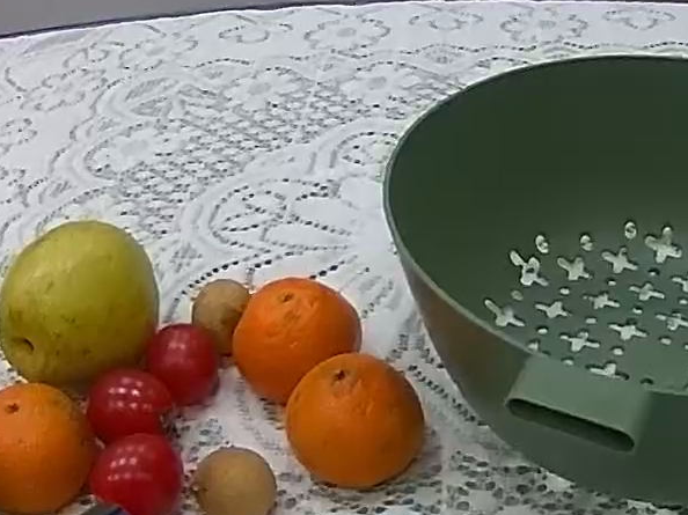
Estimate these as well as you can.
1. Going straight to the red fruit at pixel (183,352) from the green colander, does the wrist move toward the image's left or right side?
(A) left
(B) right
A
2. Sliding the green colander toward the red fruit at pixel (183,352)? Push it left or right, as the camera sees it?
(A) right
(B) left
B
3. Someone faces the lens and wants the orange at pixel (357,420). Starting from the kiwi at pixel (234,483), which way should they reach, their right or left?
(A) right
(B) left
B
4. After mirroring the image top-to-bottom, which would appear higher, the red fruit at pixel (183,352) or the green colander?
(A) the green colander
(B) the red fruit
B
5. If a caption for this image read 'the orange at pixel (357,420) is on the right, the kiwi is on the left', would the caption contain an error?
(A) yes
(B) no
B
